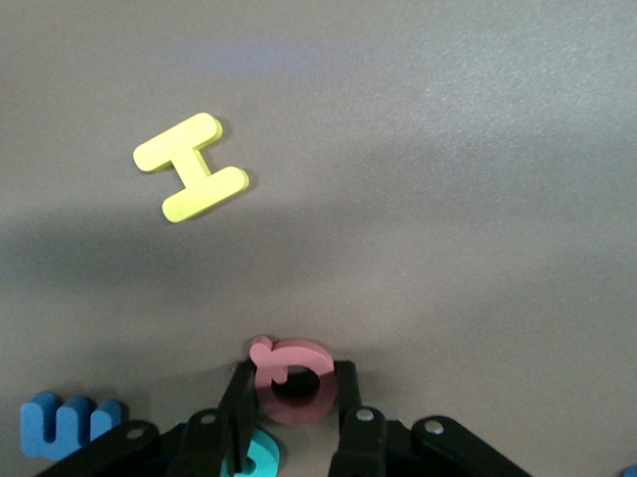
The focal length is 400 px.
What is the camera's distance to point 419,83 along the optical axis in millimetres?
137

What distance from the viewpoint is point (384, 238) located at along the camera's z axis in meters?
0.15

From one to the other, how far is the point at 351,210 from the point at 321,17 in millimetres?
68

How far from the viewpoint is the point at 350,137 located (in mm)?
141

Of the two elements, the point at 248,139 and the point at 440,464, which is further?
the point at 248,139

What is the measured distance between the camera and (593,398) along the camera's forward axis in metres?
0.15

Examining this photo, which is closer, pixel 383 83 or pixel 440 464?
pixel 440 464

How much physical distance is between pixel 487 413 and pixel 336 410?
0.06m

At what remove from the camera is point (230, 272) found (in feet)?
0.50

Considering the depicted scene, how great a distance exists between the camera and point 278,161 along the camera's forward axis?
144mm

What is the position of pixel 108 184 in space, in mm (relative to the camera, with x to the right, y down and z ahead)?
(-78, -20, 148)

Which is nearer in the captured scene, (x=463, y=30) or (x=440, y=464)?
(x=440, y=464)

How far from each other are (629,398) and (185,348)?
0.18 meters

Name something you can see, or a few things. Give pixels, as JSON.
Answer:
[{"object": "teal-green letter", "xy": [256, 456]}]

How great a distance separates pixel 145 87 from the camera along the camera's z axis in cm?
14.1

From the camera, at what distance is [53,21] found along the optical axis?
139 mm

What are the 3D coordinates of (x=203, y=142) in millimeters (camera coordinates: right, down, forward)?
(-40, -33, 137)

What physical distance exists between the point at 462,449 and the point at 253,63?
0.443 feet
